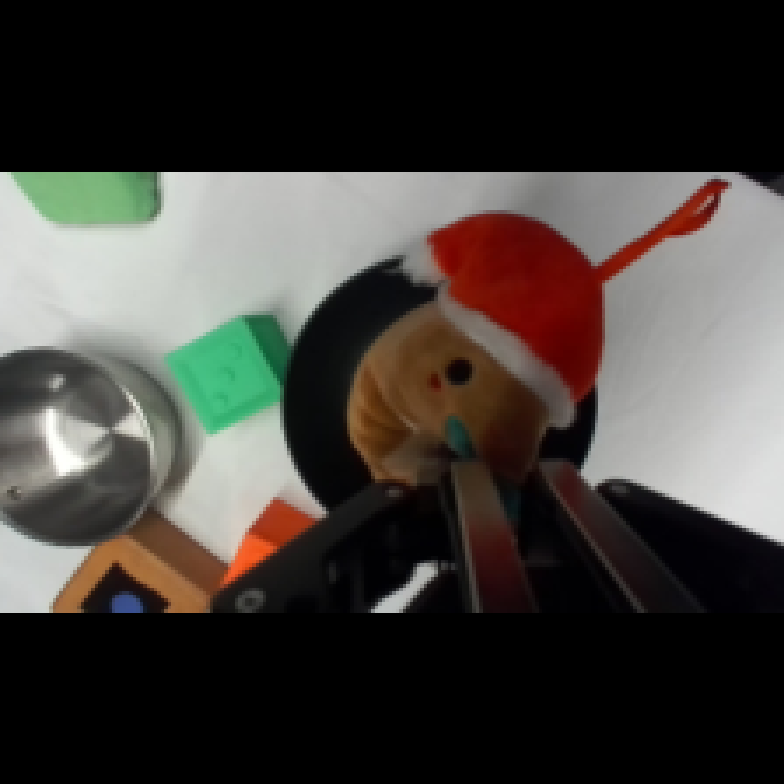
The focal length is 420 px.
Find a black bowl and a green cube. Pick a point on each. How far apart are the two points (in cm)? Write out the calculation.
Black bowl: pixel (320, 358), depth ≈ 25.9 cm
Green cube: pixel (229, 369), depth ≈ 25.3 cm
Offset across the image ≈ 5.4 cm
Depth offset = 25.9 - 25.3 = 0.6 cm
Total distance = sqrt(offset across the image^2 + depth offset^2) = sqrt(5.4^2 + 0.6^2) = 5.4 cm
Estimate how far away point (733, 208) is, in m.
0.264
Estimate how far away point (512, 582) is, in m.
0.073
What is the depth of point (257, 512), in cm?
32.3
